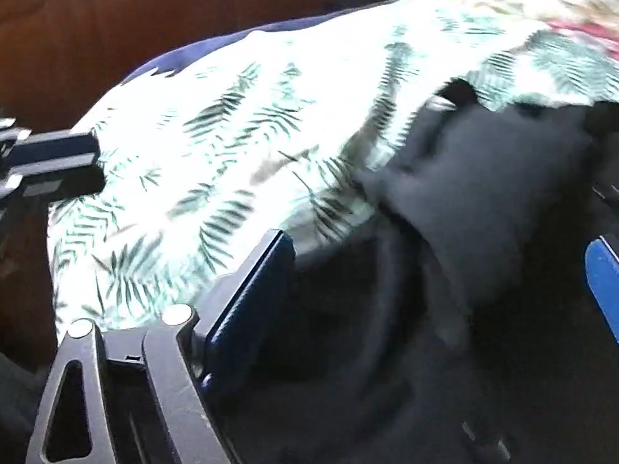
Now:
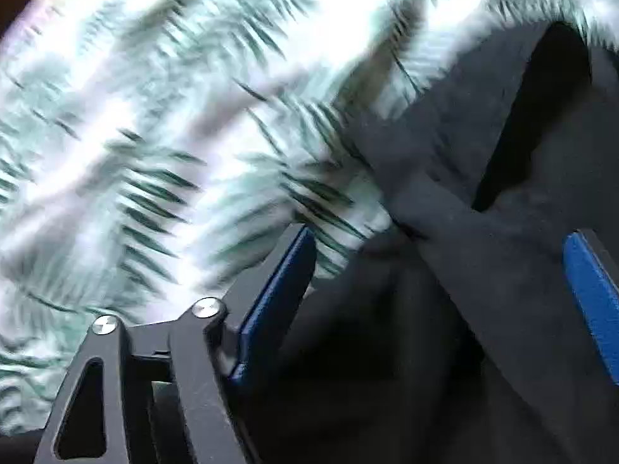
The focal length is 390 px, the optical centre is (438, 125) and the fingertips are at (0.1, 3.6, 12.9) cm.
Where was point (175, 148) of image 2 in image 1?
[238, 188]
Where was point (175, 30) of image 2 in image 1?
[225, 121]
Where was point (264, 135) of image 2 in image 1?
[298, 179]
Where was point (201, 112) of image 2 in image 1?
[255, 168]
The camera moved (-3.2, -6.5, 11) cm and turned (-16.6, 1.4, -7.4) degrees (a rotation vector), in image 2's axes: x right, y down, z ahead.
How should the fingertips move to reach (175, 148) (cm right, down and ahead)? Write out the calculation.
Match in image 1: (238, 188)
Lens distortion: noticeable, but triangulation still works here
With the camera's turn undone = (238, 188) rotated by (16.6, -1.4, 7.4) degrees = (226, 47)
Shift in y = 47 - 148 = -101 px
Pixels from centre = 47 - 125 = -78 px
Depth = (focal length · move down - pixels from centre · move ahead) / shift = (390 · (-6.5) - (-78) · 11) / (-101) = (-2535 - (-858)) / (-101) = -1677 / (-101) = 16.6 cm
Right of the camera ≈ -13.5 cm
Down from the camera ≈ 1.2 cm
From the fingertips = (right, down, depth) - fingertips = (-13.5, 1.2, 16.6) - (0.1, 3.6, 12.9) = (-13.6, -2.4, 3.7) cm
Between the fingers? no
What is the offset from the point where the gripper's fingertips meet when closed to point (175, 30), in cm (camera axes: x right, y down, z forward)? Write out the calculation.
Match in image 1: (225, 121)
Lens distortion: too large to triangulate
Estimated depth ≈ 21.8 cm
Right of the camera ≈ -18.1 cm
Down from the camera ≈ -6.5 cm
From the fingertips = (right, down, depth) - fingertips = (-18.1, -6.5, 21.8) - (0.1, 3.6, 12.9) = (-18.2, -10.1, 8.9) cm
Between the fingers? no
